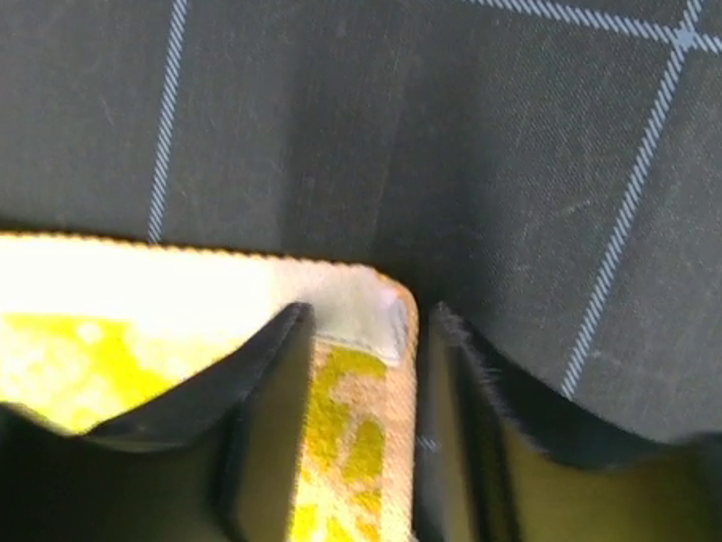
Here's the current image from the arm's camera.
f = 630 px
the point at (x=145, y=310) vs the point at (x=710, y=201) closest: the point at (x=710, y=201)
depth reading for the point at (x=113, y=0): 14 cm
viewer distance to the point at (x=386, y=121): 14 cm
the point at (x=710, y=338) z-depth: 14 cm
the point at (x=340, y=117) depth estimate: 14 cm
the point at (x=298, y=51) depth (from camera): 14 cm
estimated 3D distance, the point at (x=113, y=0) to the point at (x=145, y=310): 7 cm
